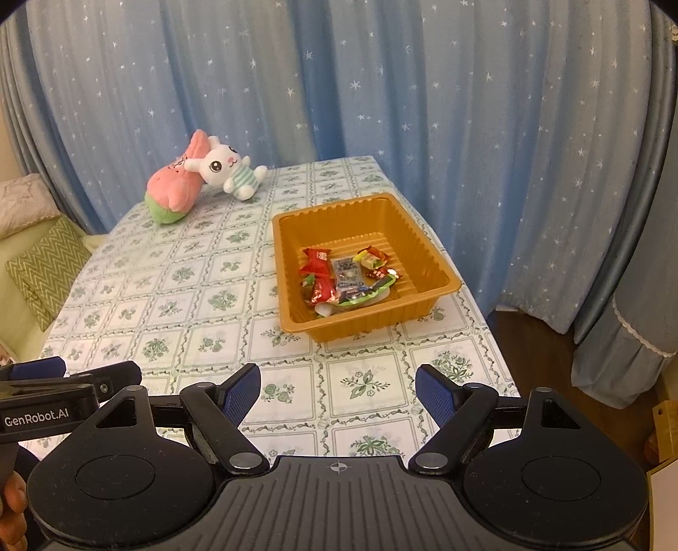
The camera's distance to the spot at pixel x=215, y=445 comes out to 61 mm.
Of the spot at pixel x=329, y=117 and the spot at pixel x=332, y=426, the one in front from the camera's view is the spot at pixel x=332, y=426.
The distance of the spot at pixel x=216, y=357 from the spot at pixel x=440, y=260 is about 315 mm.
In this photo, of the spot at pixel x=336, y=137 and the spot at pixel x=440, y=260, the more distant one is the spot at pixel x=336, y=137.
